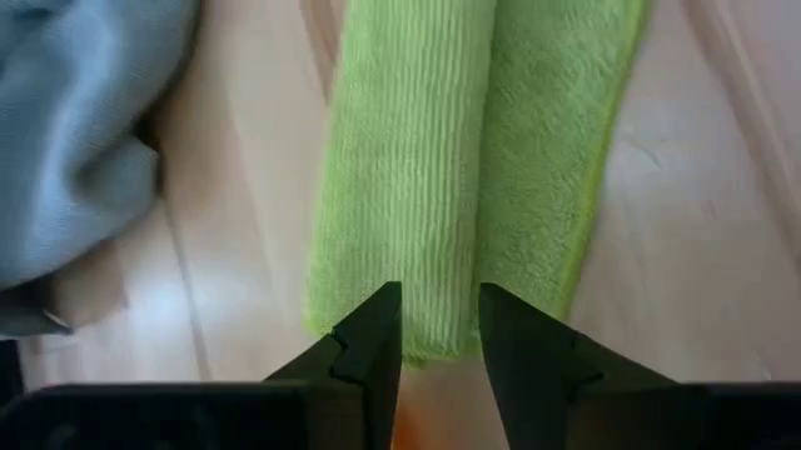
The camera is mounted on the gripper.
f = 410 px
The TCP reaches the grey towel at <90, 50> after a tool-frame translation of 5.4 inches left, 2.7 inches up and 3.1 inches forward.
Moving straight along its axis, the tool tip reaches the level of the lime green microfiber towel at <479, 86> after 1.1 inches.
Aligning the claw with the lime green microfiber towel at <479, 86> in the gripper's own frame takes 0.5 inches right and 2.1 inches up.
